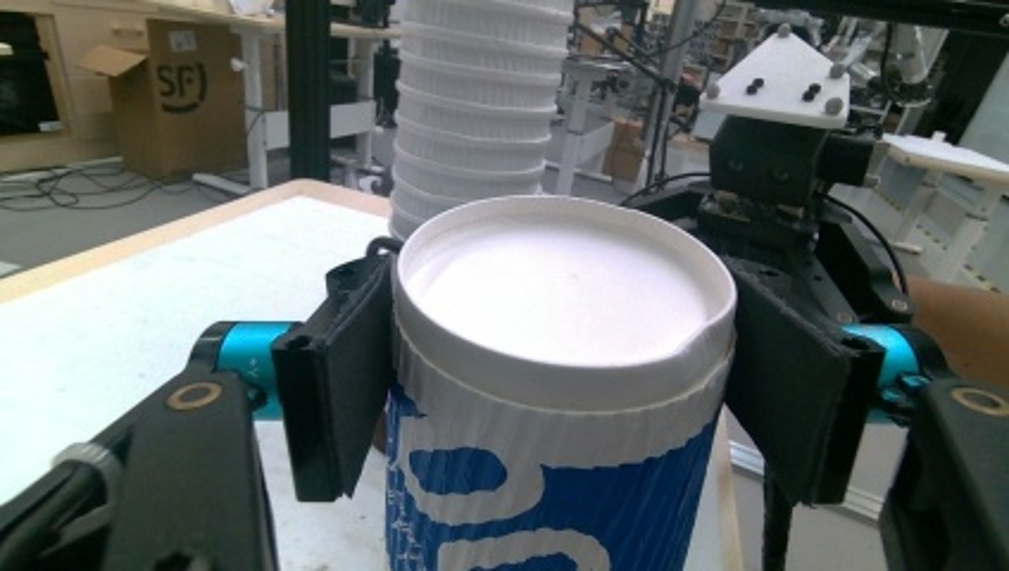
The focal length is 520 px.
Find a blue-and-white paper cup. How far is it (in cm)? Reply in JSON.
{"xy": [560, 393], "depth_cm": 7.4}
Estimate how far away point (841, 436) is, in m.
0.072
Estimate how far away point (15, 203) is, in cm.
187.3
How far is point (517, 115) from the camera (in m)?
0.230
